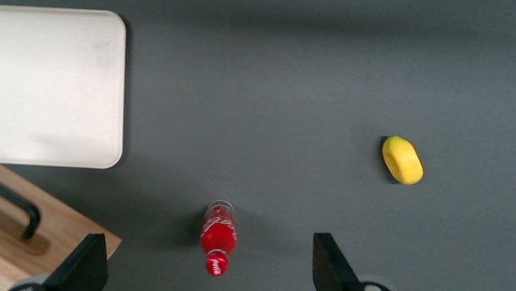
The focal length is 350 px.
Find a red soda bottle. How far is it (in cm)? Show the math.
Position in the image: (218, 232)
Edge pixels: (200, 238), (236, 238)
Size in the image = 236 - 200 = 36 px
Actual size ~ 5.2 cm
Distance from the camera = focal length * actual size / size in the image = 350 * 5.2 / 36 = 50.6 cm
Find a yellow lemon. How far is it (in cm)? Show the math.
Position in the image: (401, 159)
Edge pixels: (390, 136), (413, 183)
Size in the image = sqrt((413 - 390)**2 + (183 - 136)**2) = 52 px
Actual size ~ 8.4 cm
Distance from the camera = focal length * actual size / size in the image = 350 * 8.4 / 52 = 56.5 cm
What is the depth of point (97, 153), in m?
0.618
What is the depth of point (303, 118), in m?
0.614
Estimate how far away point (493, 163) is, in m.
0.623
